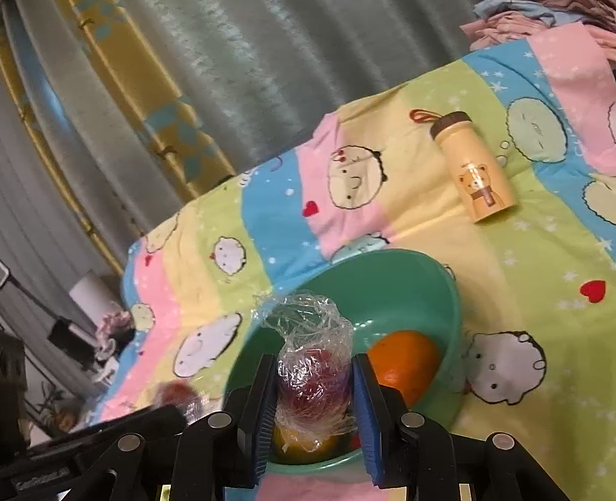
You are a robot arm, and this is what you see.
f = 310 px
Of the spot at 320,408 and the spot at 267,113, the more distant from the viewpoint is the spot at 267,113.
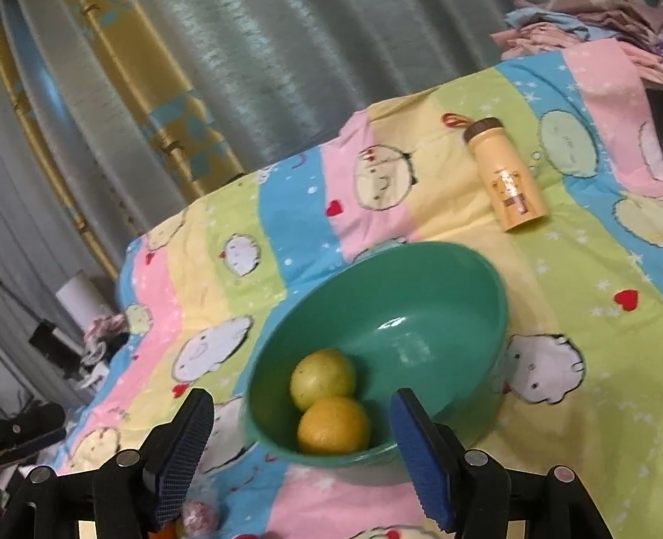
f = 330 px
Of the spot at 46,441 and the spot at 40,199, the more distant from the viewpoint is the spot at 40,199.
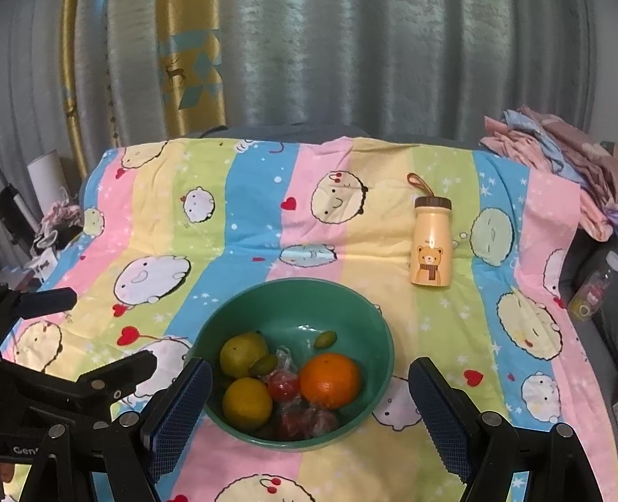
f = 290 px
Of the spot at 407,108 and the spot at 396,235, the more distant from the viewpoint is the spot at 407,108.
